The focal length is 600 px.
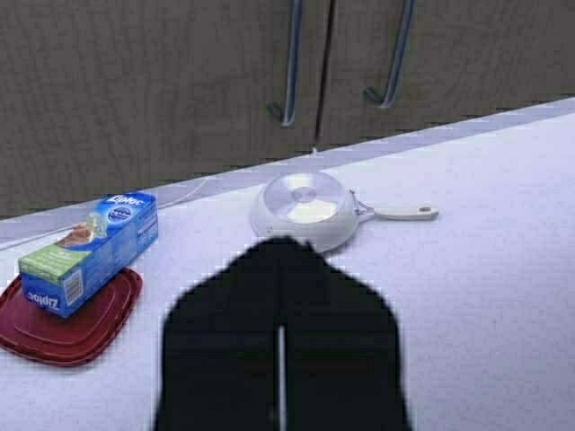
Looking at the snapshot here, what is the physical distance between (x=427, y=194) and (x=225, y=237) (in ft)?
1.02

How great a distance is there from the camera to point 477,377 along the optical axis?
2.197 ft

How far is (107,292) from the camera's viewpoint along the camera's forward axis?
2.376ft

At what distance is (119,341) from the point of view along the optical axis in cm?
68.6

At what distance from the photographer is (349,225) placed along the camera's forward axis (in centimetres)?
81.4

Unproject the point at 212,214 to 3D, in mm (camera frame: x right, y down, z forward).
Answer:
(-109, -25, 847)

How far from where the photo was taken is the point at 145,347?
682mm

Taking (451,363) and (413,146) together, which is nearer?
(451,363)

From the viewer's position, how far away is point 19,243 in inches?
30.67

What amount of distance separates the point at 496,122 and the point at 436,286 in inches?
15.49

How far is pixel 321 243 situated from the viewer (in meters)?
0.80

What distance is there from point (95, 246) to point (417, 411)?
15.93 inches

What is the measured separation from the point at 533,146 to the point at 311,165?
388 mm

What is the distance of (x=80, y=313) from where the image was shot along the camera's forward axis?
0.70 m

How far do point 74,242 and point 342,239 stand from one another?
13.51 inches

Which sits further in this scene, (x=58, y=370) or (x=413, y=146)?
(x=413, y=146)

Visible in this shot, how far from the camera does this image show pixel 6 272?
752 mm

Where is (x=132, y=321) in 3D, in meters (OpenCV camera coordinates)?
(-0.186, 0.107, 0.708)

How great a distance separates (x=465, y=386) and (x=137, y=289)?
401 millimetres

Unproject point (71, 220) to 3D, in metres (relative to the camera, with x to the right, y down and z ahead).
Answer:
(-0.286, -0.015, 0.782)
